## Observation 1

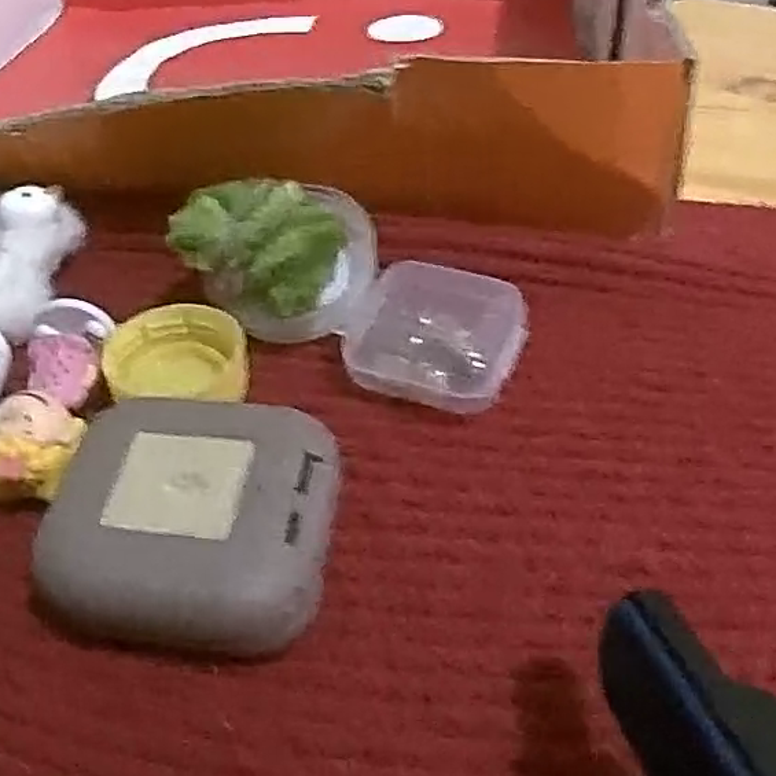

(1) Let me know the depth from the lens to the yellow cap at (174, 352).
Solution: approx. 181 millimetres
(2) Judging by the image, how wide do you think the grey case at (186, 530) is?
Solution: approx. 47 millimetres
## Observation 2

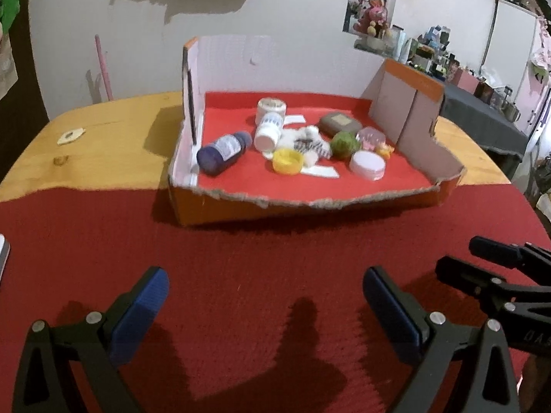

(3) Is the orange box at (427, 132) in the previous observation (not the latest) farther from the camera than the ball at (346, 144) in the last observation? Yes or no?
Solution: no
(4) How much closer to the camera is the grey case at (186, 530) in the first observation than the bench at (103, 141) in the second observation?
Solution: 125 millimetres
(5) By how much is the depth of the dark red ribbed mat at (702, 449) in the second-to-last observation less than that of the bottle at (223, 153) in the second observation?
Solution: 45 millimetres
